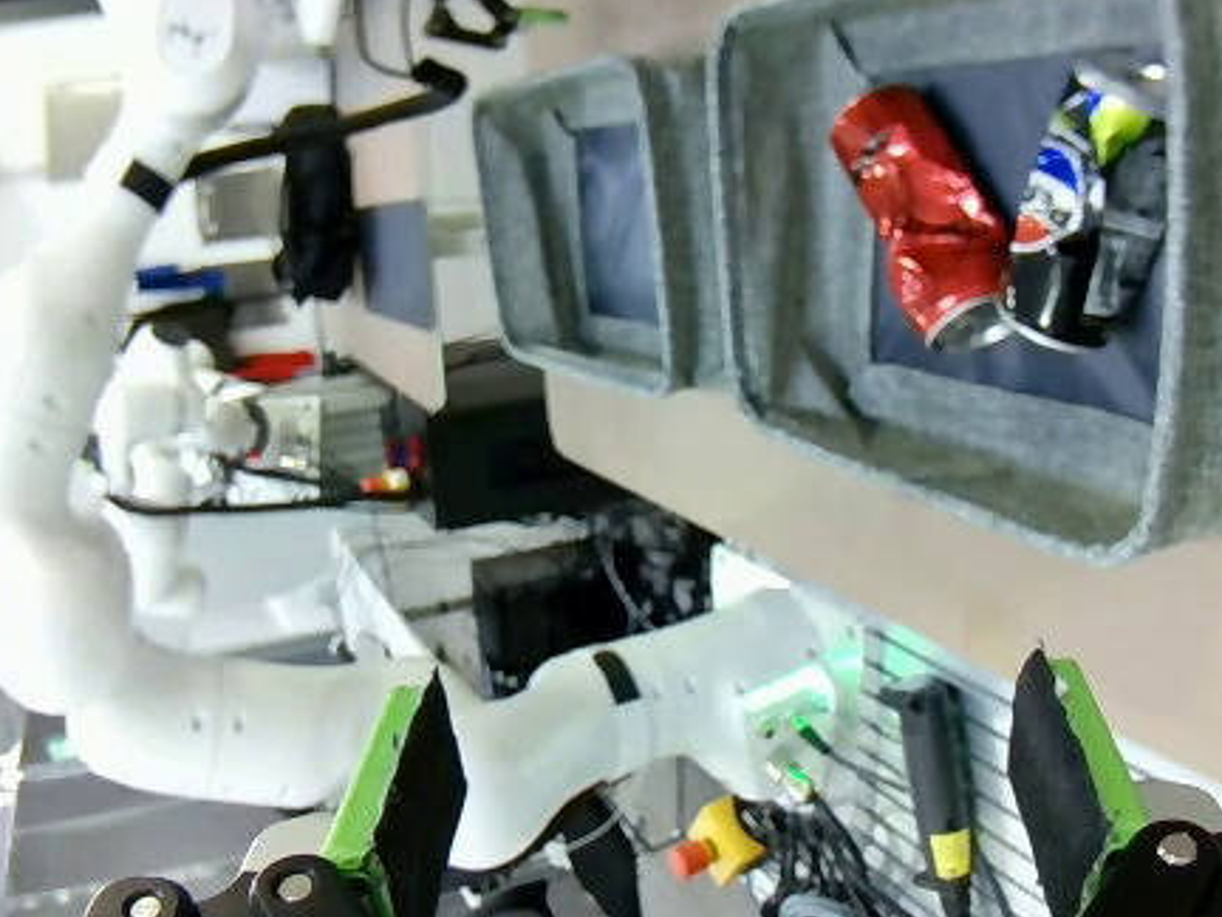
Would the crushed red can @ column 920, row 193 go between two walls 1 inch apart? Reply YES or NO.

NO

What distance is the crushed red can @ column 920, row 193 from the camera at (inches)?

roughly 18.0 inches

